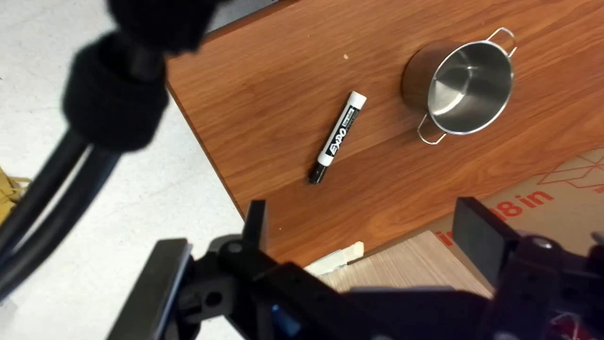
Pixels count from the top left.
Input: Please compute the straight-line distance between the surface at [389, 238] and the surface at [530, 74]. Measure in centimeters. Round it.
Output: about 28 cm
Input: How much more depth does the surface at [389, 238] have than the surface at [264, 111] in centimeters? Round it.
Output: about 10 cm
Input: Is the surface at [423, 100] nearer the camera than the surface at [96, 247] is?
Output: yes
